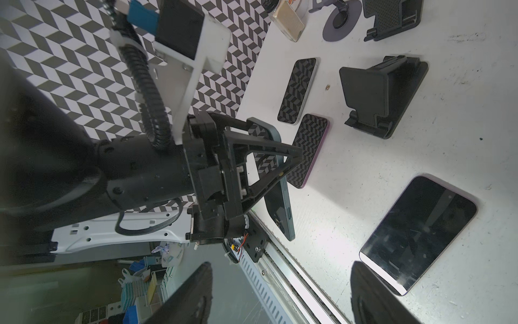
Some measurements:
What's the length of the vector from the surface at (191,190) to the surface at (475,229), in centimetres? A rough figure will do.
I get 31 centimetres.

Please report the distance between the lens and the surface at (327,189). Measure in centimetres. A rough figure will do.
Estimated at 34 centimetres.

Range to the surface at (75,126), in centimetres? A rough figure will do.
Close to 12 centimetres.

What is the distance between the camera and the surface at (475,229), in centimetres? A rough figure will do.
Maybe 21 centimetres.

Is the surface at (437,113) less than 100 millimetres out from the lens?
nope

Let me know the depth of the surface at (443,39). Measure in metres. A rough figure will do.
Depth: 0.25 metres.

